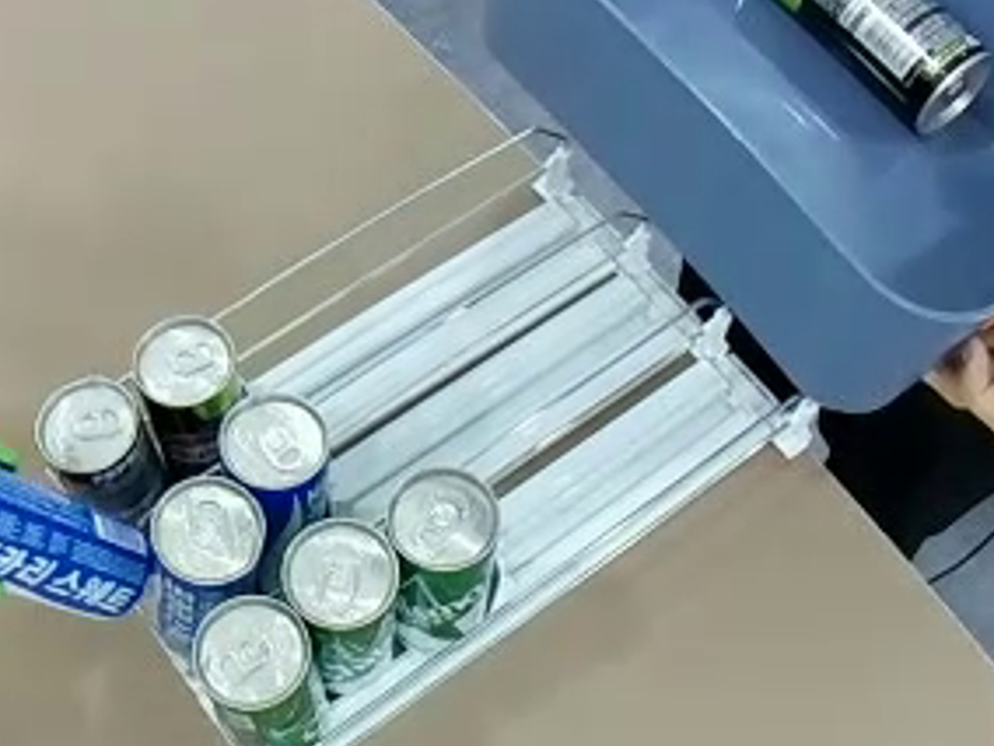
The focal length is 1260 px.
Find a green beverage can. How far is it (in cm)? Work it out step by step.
Location: (341, 572)
Endpoints: (303, 619), (397, 579)
Span in the image = sqrt((397 - 303)^2 + (619 - 579)^2) = 102 px
Physical span ≈ 4.5 cm
Distance = focal length * physical span / span in the image = 1260 * 4.5 / 102 = 55.6 cm
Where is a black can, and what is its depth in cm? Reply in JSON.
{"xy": [862, 5], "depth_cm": 52.7}
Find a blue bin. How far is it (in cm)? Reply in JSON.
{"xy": [638, 64], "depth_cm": 48.0}
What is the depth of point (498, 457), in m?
0.73
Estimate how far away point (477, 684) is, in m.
0.68
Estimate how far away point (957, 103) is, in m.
0.54
